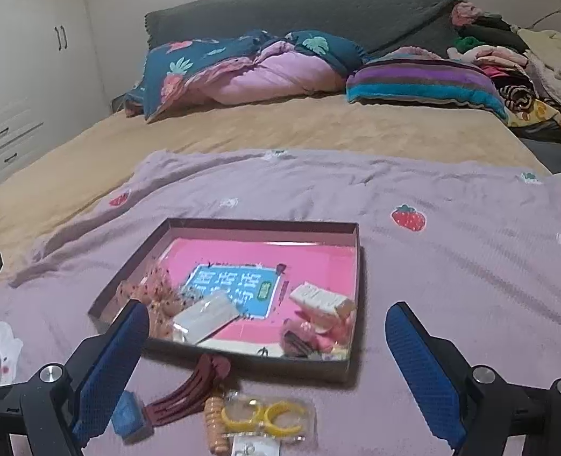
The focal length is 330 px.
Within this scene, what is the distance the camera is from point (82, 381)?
0.219 feet

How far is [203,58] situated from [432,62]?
37.30 inches

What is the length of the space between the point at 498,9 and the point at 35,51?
3334 millimetres

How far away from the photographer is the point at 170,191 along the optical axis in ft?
2.167

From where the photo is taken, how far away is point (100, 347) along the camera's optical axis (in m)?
0.081

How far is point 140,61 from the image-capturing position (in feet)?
7.632

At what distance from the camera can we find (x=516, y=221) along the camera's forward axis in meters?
0.448

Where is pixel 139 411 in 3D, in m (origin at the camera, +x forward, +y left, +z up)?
(0.259, 0.133, -0.177)

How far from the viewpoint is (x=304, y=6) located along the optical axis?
1729mm

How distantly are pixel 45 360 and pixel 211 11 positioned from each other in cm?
227.4

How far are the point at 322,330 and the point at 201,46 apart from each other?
4.702 feet

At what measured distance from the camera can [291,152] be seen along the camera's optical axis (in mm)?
748

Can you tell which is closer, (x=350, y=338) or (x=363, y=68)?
(x=350, y=338)

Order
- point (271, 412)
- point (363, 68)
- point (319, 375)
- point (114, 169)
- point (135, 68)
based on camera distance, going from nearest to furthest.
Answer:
point (271, 412), point (319, 375), point (114, 169), point (363, 68), point (135, 68)

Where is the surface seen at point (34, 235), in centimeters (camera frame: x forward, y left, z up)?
(60.9, 56.6, -2.2)

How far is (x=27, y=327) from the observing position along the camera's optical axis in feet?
1.201

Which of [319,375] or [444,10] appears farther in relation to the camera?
[444,10]

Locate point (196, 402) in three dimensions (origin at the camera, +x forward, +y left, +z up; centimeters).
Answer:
(27.6, 7.9, -16.7)

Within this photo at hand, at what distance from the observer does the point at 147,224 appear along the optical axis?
1.811 ft

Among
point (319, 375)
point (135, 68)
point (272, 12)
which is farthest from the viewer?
point (135, 68)

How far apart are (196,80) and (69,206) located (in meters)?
0.791

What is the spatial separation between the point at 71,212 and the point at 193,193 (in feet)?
1.090

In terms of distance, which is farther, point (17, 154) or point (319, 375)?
point (17, 154)
